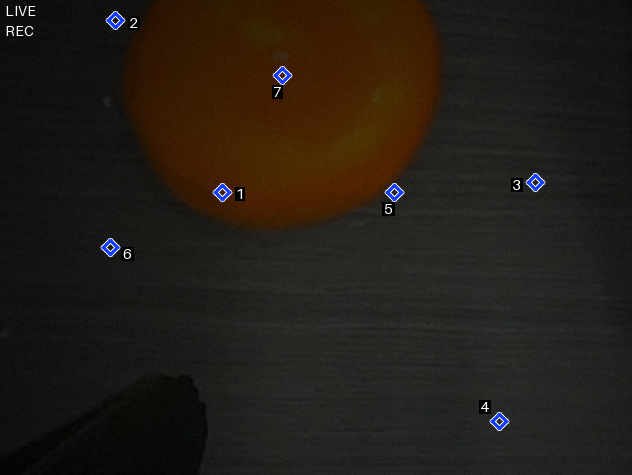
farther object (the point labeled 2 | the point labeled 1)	the point labeled 2
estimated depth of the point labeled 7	24.4 centimetres
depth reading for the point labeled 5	29.7 centimetres
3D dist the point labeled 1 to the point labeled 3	11.0 centimetres
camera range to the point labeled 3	30.3 centimetres
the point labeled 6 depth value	28.7 centimetres
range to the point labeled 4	28.9 centimetres
